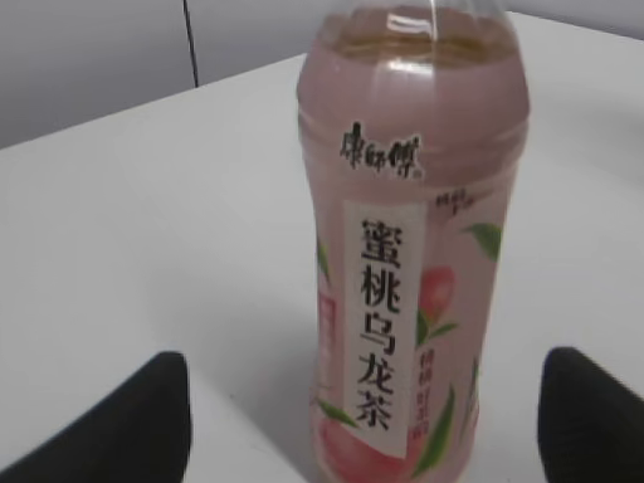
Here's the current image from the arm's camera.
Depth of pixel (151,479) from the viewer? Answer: 10.2 cm
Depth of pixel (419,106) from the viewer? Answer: 14.0 cm
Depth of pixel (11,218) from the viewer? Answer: 41.6 cm
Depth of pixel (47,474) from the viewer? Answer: 8.0 cm
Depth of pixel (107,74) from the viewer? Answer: 61.4 cm
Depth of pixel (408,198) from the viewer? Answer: 15.1 cm
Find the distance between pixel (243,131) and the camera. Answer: 51.7 cm
